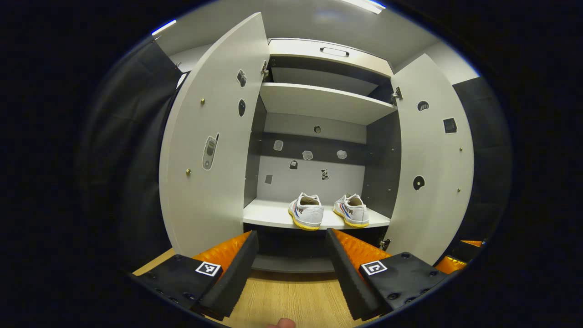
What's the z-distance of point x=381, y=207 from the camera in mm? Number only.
446
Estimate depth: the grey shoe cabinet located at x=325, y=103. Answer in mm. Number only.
474
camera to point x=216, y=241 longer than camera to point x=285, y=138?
nope
